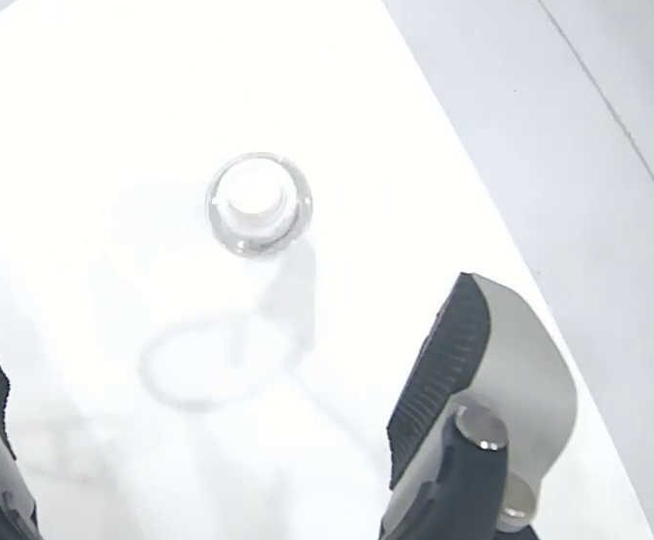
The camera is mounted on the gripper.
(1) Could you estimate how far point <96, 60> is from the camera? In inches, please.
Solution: 9.6 inches
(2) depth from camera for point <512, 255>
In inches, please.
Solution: 10.7 inches
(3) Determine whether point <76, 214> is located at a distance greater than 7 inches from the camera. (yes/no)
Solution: Yes
